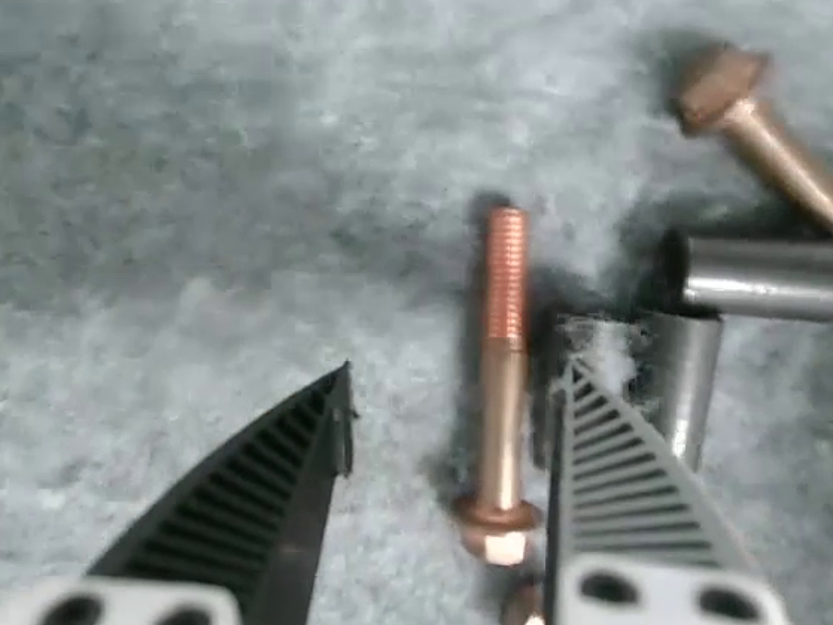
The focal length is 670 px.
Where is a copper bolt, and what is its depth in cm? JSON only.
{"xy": [505, 364], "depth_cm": 14.0}
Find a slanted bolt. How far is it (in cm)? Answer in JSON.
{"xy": [772, 148], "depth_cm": 13.2}
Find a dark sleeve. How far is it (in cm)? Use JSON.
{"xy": [681, 378], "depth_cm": 13.3}
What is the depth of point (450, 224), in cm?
14.4
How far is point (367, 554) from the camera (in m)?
0.154
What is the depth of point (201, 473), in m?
0.097
